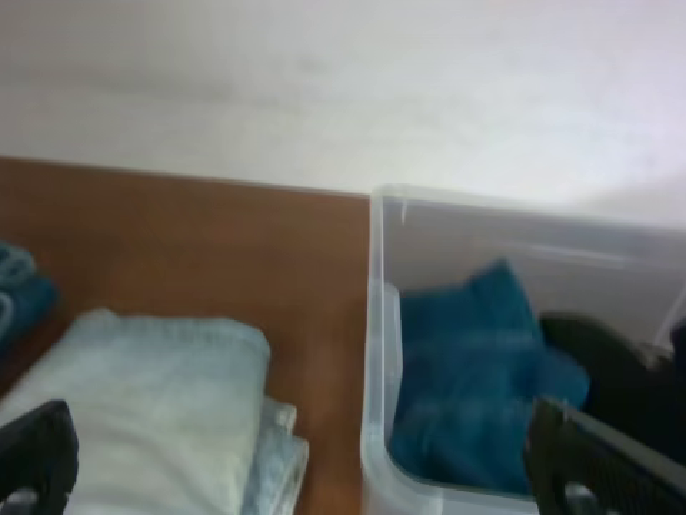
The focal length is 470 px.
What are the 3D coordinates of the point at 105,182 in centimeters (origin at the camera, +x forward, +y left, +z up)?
(61.2, 32.7, 10.3)

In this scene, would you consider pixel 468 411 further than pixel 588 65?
No

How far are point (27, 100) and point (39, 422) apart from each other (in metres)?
0.677

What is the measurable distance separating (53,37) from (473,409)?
0.628 meters

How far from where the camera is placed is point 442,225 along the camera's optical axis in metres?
0.408

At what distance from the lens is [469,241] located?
417 mm

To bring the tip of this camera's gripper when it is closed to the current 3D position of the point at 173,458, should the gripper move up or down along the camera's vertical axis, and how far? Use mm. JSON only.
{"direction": "down", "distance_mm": 97}

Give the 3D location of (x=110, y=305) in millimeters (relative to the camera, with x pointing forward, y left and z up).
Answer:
(436, 227, -47)

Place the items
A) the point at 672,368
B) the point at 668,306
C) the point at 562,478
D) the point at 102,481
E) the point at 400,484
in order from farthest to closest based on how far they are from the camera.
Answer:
the point at 668,306, the point at 672,368, the point at 102,481, the point at 400,484, the point at 562,478

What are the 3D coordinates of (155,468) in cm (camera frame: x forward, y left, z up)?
(28.5, 12.0, -13.5)

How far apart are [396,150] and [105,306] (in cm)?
40.6

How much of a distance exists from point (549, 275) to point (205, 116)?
453mm

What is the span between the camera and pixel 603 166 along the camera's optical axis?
639mm

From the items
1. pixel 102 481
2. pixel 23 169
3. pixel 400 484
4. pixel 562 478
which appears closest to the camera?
pixel 562 478

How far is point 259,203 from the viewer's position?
61.6 cm

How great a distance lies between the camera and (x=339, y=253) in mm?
550

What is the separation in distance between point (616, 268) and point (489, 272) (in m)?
0.126

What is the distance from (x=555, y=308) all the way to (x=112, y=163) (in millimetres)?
593

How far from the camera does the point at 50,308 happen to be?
1.355 feet

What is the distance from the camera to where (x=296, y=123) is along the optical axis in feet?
1.993

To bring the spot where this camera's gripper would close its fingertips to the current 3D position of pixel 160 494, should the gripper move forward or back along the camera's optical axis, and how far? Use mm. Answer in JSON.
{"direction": "forward", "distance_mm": 176}

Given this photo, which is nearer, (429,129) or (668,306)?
(668,306)

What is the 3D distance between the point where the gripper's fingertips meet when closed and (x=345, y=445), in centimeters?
28.3

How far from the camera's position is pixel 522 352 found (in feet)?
1.138

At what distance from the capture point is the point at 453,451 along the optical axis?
0.290 meters

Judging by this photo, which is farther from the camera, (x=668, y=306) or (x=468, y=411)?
(x=668, y=306)

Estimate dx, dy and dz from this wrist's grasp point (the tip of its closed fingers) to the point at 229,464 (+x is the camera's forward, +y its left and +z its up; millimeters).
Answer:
(191, 63, -96)
